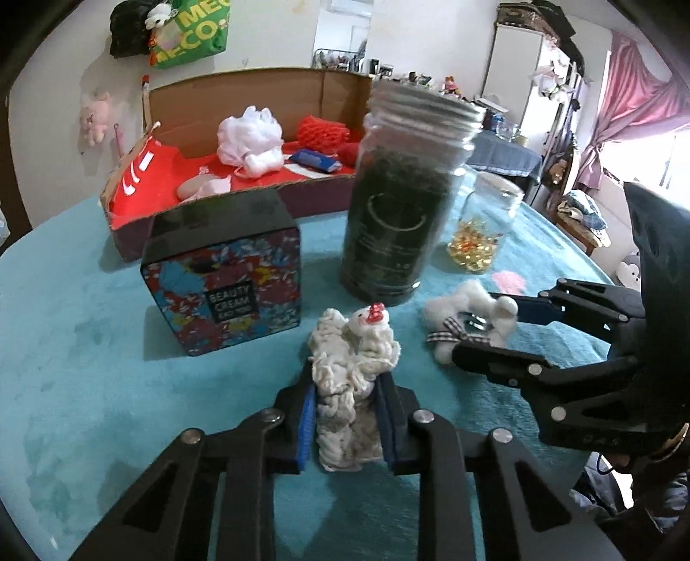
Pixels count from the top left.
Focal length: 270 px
In this picture, how far from the camera is the spot at (306, 366) (cm)? Format: JSON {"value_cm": 10.9}
How far is the spot at (285, 404) to the spot at (330, 367) (cm)? Format: JSON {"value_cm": 2.4}
Say the depth of the spot at (430, 429). Use cm. Format: JSON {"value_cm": 7.0}
camera to the spot at (285, 404) distance pls
Use cm. Format: JSON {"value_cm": 8.7}
For this image, is the spot at (380, 237) less than 29 cm away from the camera? Format: JSON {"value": true}
does the camera sit more than 6 cm from the spot at (330, 367)
Format: JSON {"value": true}
which is nearer, the spot at (192, 486) or the spot at (428, 381)
Format: JSON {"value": "spot at (192, 486)"}
